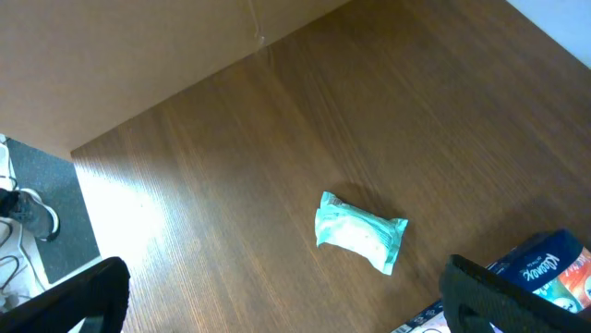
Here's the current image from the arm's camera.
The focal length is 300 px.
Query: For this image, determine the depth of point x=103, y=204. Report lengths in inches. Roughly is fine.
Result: About 19 inches
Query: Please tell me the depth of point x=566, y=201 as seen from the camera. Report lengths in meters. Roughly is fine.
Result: About 0.41 meters
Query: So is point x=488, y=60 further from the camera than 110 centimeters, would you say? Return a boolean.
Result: False
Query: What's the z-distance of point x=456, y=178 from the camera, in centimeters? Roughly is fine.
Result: About 44 centimeters
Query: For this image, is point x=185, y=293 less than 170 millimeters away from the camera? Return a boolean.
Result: False
